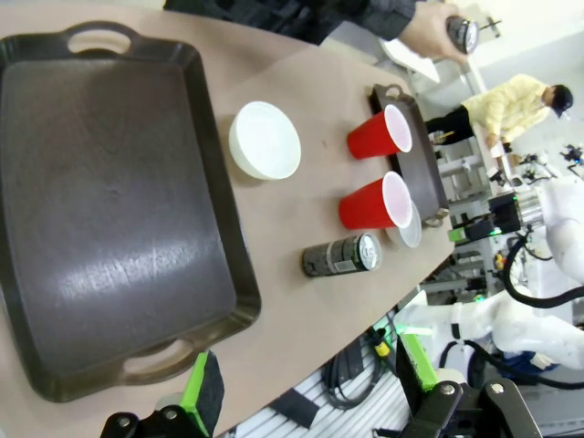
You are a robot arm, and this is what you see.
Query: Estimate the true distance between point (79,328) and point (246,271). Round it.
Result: They're about 21 centimetres apart.
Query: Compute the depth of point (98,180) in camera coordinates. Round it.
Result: About 31 centimetres.
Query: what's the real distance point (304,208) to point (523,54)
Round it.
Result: Roughly 400 centimetres.
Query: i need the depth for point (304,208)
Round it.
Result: 53 centimetres or so.
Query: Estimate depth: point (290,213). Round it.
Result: Close to 51 centimetres.
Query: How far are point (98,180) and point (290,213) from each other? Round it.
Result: roughly 29 centimetres
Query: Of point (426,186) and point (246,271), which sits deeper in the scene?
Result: It's point (426,186).
